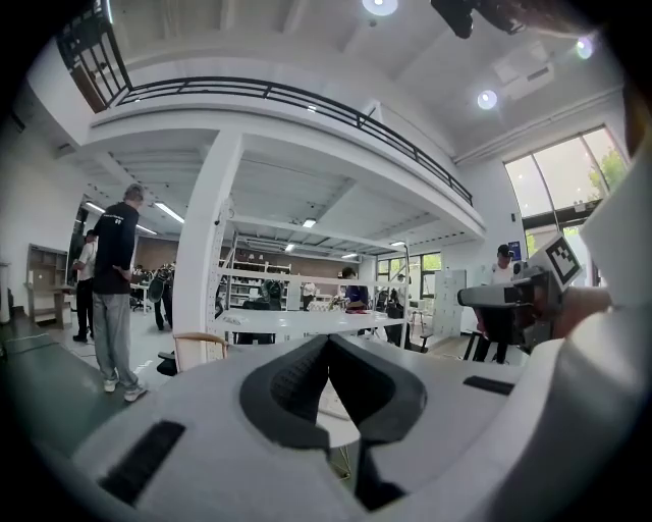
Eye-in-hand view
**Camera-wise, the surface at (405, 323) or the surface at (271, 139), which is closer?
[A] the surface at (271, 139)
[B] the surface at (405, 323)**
A

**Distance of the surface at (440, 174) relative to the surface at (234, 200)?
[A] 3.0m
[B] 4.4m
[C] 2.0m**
B

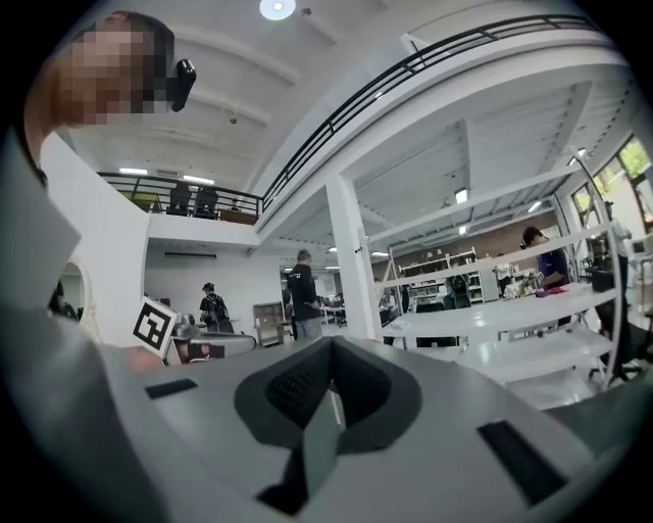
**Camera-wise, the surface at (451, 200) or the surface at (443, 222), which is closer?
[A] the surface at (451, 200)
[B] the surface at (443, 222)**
B

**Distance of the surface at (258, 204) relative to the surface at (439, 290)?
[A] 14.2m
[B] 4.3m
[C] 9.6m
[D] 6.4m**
D

